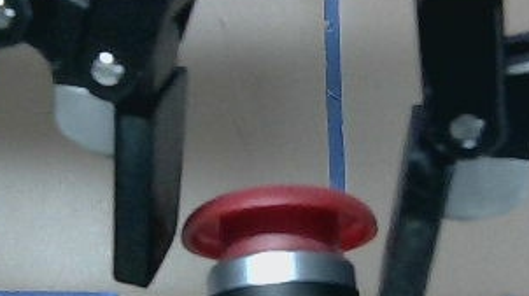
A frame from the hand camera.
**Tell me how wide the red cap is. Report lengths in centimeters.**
1.3

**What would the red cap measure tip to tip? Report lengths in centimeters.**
4.0

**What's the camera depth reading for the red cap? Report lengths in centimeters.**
16.9

